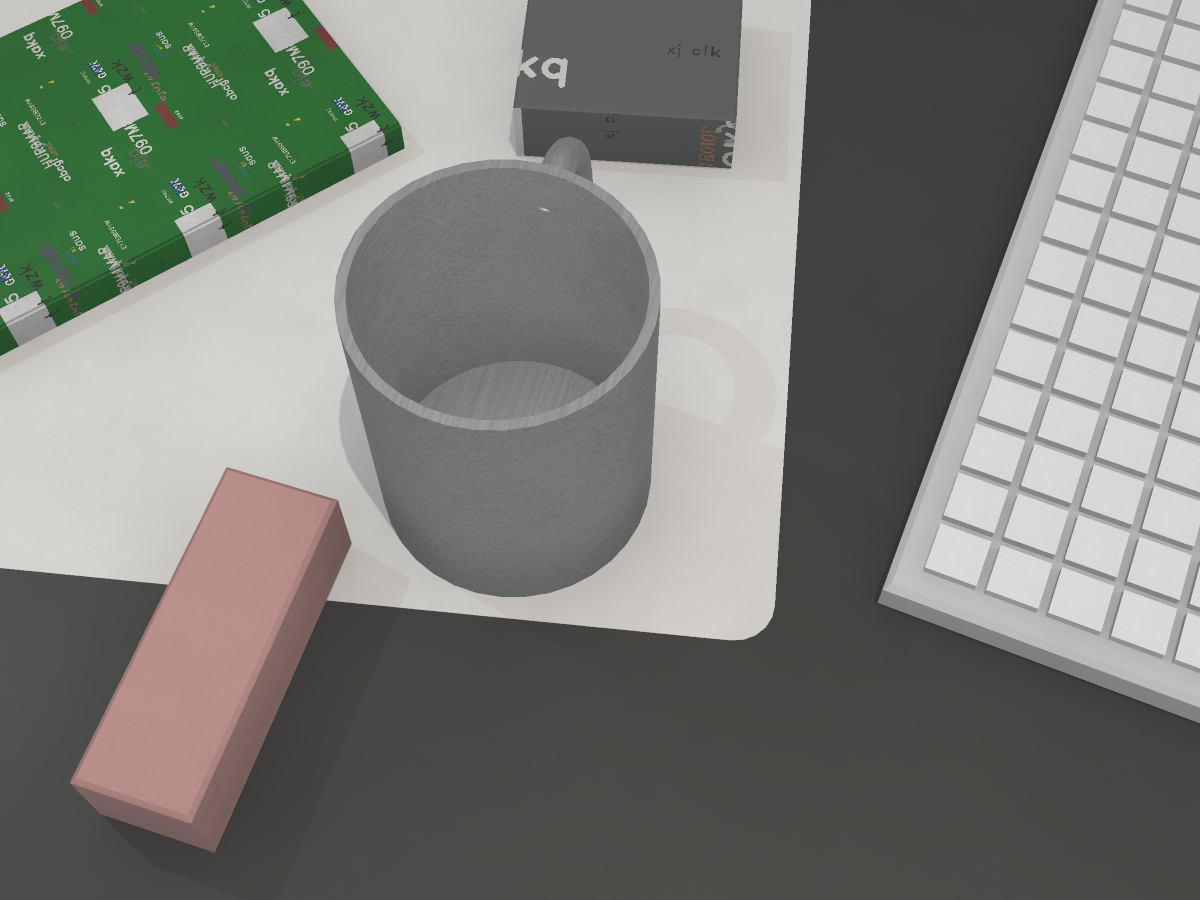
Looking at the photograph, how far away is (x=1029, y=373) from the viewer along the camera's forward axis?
51.6 centimetres

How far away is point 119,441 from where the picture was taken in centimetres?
52.4

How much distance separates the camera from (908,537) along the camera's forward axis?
1.612 ft

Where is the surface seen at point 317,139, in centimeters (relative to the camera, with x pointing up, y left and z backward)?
(11.0, 10.0, -56.7)

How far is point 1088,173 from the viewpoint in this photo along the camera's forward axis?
55.4 cm

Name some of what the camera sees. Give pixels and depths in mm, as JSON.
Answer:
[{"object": "mug", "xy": [506, 341], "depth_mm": 523}, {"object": "block", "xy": [215, 660], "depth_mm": 452}]

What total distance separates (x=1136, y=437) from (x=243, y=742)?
0.942ft

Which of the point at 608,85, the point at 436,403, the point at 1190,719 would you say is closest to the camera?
the point at 1190,719

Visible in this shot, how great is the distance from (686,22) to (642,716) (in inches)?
9.91

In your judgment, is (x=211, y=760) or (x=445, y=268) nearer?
(x=211, y=760)

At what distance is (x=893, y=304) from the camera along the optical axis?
21.61 inches

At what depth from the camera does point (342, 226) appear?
56.5cm

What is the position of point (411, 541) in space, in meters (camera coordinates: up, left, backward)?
(-0.028, 0.058, -0.492)

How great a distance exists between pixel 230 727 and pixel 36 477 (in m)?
0.13

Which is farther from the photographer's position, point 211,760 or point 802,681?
point 802,681

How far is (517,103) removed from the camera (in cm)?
55.6

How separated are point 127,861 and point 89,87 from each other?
28.0 centimetres

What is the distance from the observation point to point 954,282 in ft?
1.81
